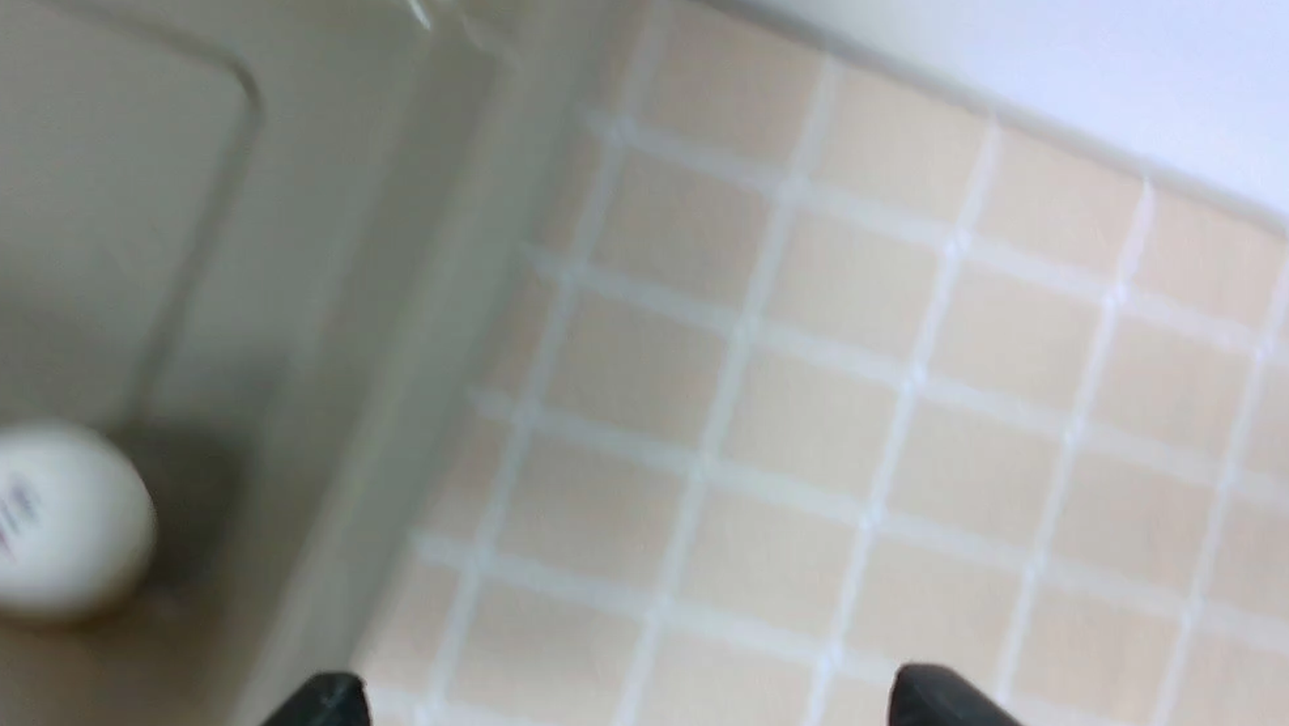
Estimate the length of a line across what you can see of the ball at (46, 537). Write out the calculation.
Physical span: about 4.1 cm
Edges: (46, 423), (46, 622)
Span in the image = 622 - 423 = 199 px
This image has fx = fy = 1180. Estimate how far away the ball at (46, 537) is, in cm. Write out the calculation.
Depth = focal length * physical span / span in the image = 1180 * 4.1 / 199 = 24.3 cm
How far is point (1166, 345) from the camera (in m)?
0.328
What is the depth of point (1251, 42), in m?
0.260
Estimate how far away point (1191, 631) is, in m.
0.327
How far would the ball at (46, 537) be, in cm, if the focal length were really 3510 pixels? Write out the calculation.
Depth = focal length * physical span / span in the image = 3510 * 4.1 / 199 = 72.3 cm
